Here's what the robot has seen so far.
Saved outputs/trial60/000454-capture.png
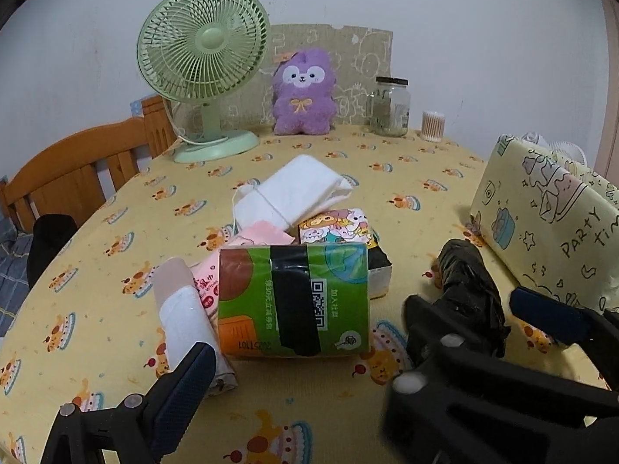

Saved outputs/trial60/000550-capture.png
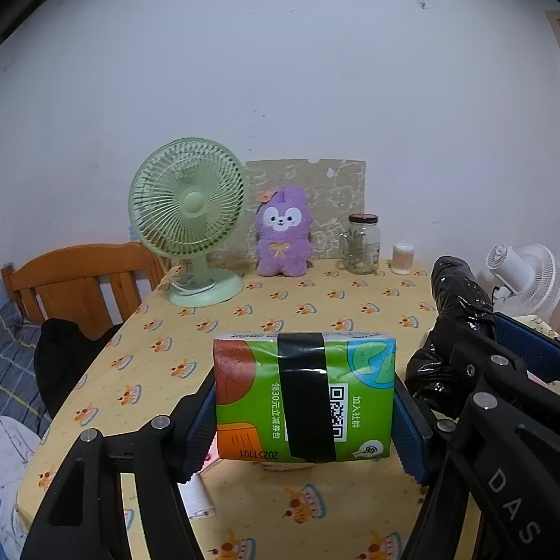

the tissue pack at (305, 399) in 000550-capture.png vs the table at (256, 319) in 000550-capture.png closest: tissue pack
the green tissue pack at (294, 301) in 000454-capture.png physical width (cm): 7.0
